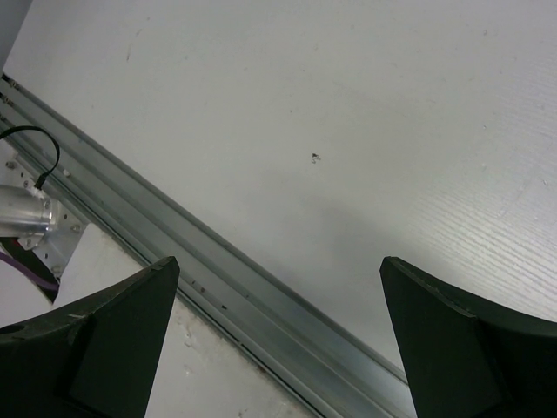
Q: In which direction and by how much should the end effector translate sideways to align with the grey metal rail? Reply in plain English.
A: I need to move sideways to line up with the grey metal rail, and the move is 4.1 centimeters to the right.
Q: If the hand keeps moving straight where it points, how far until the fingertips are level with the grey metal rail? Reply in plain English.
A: Along where the gripper points, the separation between its tips and the grey metal rail is 1.2 centimeters.
